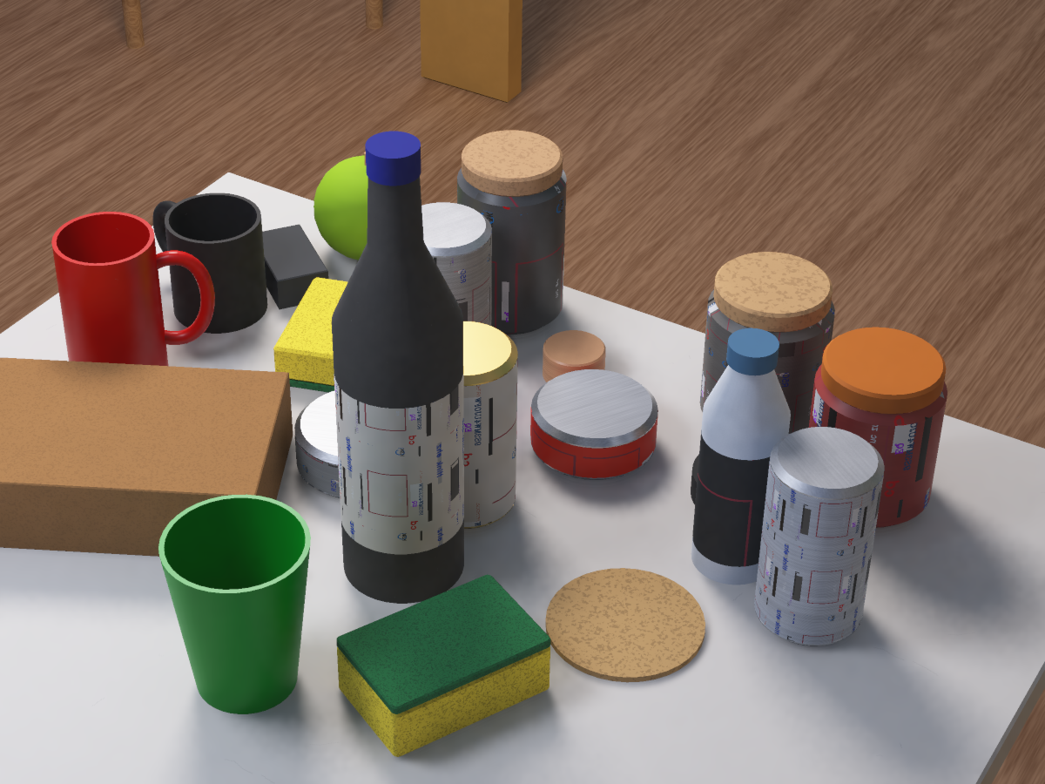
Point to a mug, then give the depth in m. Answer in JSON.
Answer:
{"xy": [120, 291], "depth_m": 1.389}

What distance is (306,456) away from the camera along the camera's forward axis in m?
1.350

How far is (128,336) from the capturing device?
4.630 feet

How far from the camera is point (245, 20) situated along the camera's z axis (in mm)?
3344

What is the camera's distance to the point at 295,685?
1.219 m

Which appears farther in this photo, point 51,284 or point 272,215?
point 51,284

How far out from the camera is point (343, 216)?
60.64 inches

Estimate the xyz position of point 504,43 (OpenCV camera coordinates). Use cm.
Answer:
(-2.6, -51.5, 307.5)

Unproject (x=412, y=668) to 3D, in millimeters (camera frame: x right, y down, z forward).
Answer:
(-62, 156, 1174)

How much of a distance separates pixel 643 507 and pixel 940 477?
20.3 cm

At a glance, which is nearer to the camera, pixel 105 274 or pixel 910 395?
pixel 910 395

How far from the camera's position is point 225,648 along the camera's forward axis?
115.9cm

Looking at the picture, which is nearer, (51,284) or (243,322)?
(243,322)

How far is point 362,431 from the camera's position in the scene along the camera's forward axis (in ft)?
3.952

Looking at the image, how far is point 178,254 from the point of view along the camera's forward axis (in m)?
1.413

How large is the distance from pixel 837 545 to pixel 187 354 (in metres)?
0.521

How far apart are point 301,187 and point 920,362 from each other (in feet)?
5.706

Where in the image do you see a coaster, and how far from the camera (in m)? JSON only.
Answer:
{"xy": [625, 625], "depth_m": 1.259}

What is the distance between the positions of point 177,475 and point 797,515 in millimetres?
385
